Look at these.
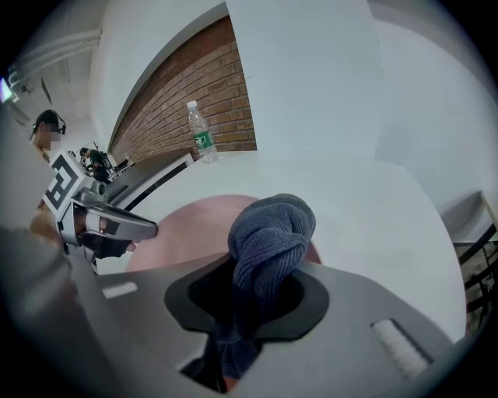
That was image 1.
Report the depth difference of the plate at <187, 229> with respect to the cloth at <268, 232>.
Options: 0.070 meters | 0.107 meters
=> 0.107 meters
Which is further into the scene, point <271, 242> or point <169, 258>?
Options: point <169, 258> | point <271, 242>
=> point <169, 258>
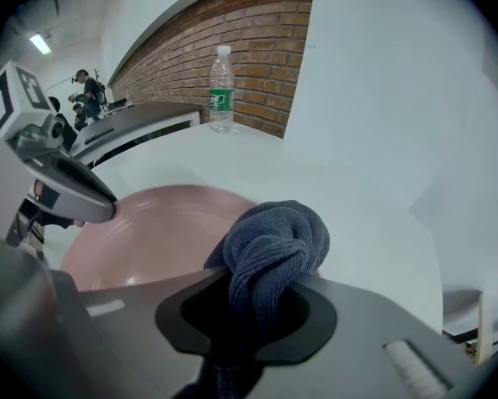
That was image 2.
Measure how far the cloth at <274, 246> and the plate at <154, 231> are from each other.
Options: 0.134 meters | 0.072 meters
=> 0.134 meters
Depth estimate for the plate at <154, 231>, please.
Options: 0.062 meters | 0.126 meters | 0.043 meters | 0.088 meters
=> 0.126 meters
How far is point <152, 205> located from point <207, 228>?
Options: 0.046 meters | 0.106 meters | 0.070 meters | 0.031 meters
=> 0.070 meters
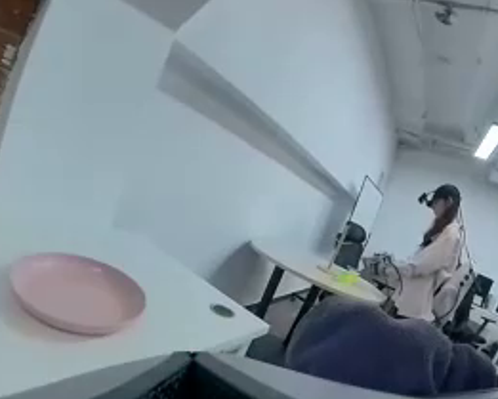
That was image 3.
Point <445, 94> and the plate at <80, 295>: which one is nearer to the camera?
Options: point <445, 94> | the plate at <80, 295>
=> the plate at <80, 295>
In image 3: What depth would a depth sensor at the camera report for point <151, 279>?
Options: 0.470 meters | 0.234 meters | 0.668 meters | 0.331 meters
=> 0.668 meters
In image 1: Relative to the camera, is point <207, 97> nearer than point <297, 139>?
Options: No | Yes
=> No
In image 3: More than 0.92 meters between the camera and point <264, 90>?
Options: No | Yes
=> Yes
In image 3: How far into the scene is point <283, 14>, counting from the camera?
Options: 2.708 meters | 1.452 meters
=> 1.452 meters
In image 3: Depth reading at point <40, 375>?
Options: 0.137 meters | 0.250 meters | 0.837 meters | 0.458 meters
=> 0.250 meters
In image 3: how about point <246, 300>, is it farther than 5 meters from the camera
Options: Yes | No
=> No
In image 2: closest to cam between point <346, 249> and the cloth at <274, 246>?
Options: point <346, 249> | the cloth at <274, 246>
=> the cloth at <274, 246>
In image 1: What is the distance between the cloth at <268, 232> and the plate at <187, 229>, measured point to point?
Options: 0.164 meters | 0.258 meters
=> 0.164 meters
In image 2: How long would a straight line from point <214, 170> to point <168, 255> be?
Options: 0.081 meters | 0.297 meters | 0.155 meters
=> 0.155 meters
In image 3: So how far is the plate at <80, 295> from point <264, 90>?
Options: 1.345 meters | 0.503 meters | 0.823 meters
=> 1.345 meters
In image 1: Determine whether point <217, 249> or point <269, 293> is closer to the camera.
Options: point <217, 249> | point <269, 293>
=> point <269, 293>
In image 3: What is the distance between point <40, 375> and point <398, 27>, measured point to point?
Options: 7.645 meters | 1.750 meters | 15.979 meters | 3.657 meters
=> 3.657 meters
